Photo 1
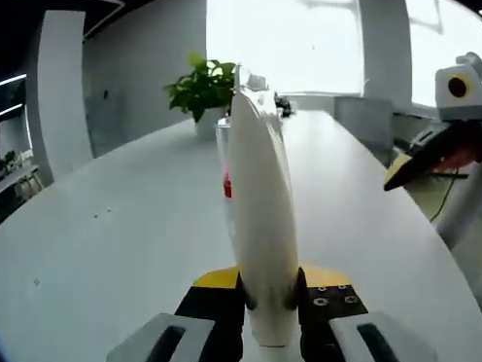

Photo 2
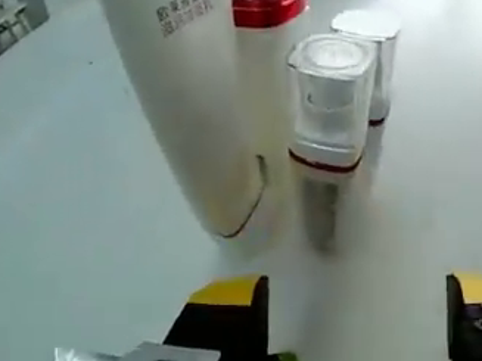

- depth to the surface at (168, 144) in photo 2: 110 mm
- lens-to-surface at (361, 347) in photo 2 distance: 137 mm
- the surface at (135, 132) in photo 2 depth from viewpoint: 281 mm
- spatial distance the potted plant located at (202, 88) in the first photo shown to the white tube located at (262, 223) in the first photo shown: 820 mm
